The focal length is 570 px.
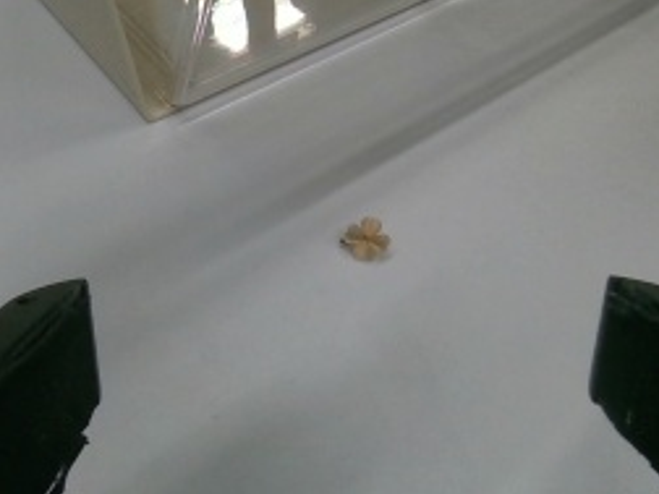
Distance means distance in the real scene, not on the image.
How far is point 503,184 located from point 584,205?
2.6 centimetres

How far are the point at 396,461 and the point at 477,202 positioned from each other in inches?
3.50

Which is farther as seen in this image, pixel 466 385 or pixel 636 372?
pixel 466 385

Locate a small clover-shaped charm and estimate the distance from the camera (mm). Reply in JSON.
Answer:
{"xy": [367, 239], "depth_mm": 174}

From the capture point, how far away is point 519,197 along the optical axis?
0.622ft

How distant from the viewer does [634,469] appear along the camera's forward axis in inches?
5.47

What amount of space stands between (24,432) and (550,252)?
153 millimetres

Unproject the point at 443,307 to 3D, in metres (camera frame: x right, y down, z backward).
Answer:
(0.032, 0.017, -0.162)

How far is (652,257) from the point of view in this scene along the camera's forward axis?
17.9cm

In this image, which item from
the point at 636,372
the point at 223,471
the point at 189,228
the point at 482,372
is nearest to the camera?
the point at 636,372

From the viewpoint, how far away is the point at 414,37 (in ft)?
0.785

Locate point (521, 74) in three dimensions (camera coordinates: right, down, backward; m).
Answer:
(0.074, -0.067, -0.229)

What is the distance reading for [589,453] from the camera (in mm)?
141

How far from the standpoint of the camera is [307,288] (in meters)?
0.162

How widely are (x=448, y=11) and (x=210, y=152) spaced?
0.129m

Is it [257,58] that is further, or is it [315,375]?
[257,58]

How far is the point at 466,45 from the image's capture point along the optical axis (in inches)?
9.38

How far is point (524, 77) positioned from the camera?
0.749ft
